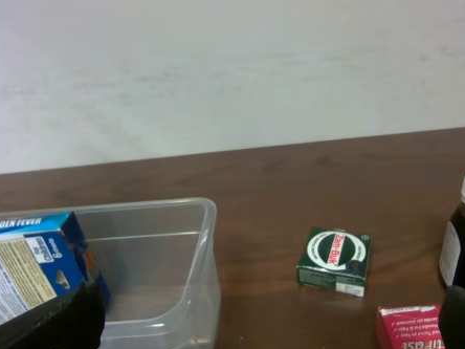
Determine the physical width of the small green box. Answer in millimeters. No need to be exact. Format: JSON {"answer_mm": 58}
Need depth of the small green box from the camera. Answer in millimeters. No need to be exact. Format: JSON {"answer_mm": 315}
